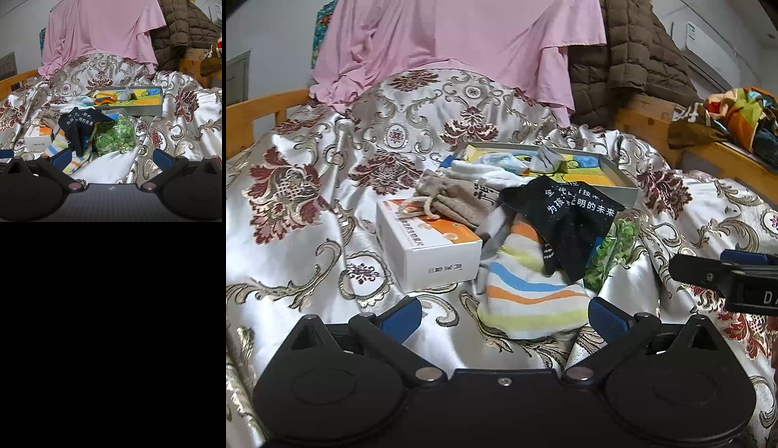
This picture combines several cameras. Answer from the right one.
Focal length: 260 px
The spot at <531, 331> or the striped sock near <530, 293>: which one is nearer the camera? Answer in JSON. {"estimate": "spot at <531, 331>"}
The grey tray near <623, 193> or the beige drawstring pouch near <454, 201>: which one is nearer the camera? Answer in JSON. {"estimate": "beige drawstring pouch"}
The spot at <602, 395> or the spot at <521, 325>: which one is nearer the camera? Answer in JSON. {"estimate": "spot at <602, 395>"}
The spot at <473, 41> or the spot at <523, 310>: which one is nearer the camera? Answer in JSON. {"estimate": "spot at <523, 310>"}
